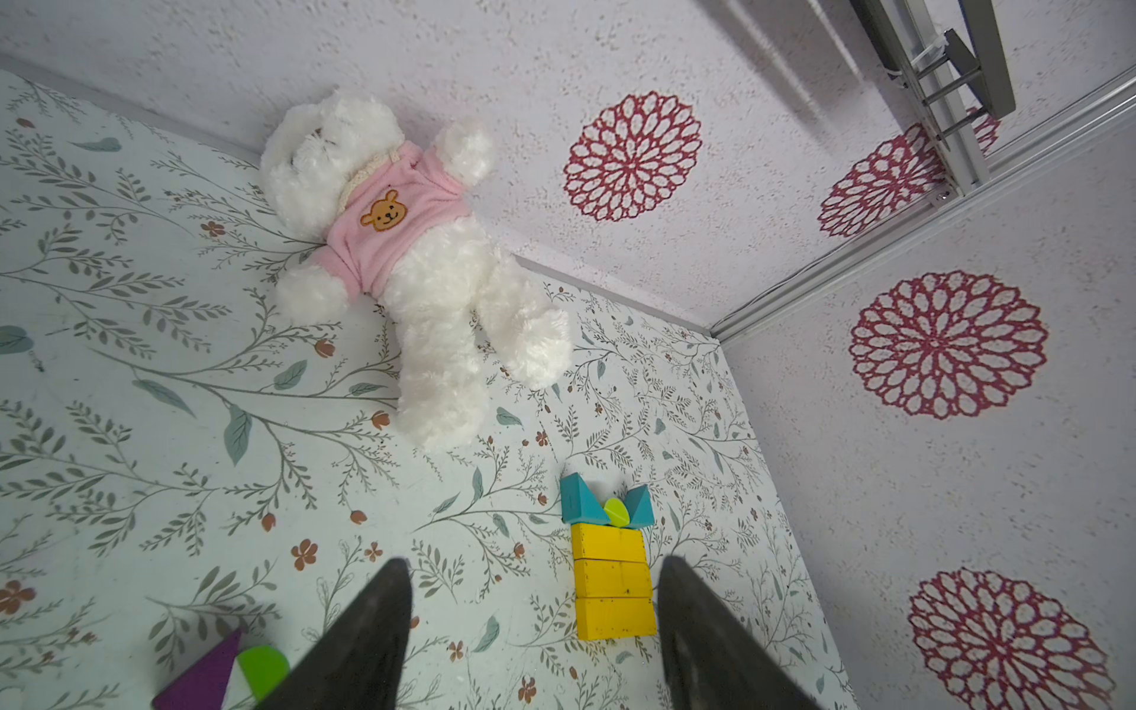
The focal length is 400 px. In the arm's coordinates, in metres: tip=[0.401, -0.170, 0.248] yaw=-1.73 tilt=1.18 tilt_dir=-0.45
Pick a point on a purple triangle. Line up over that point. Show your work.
Purple triangle: at (207, 671)
Spot straight below the gripper: (327, 624)
Offset right in the image ≈ -0.056 m
Offset up in the image ≈ -0.023 m
Image right, in the arm's axes = (cos(yaw), sin(yaw)) = (cos(-1.73), sin(-1.73)) = (-0.159, -0.987)
Image up, in the arm's axes = (-sin(yaw), cos(yaw)) = (0.987, -0.159)
Move = offset right * image right + offset up * image up = -0.056 * (-0.159, -0.987) + (-0.023) * (0.987, -0.159) = (-0.014, 0.059) m
New position = tip + move = (0.401, -0.170) + (-0.014, 0.059) = (0.387, -0.111) m
Distance to move = sqrt((-0.014)^2 + 0.059^2) = 0.061 m
Lined up already (within 0.02 m)? 0.061 >= 0.02, so no
